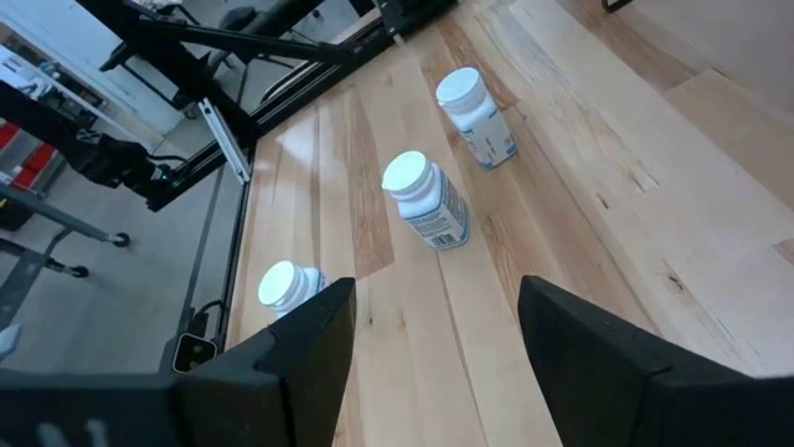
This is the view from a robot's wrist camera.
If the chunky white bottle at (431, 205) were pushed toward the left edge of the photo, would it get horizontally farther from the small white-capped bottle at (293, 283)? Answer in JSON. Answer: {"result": "no"}
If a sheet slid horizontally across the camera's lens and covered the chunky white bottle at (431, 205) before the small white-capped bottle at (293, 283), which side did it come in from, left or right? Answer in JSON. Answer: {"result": "right"}
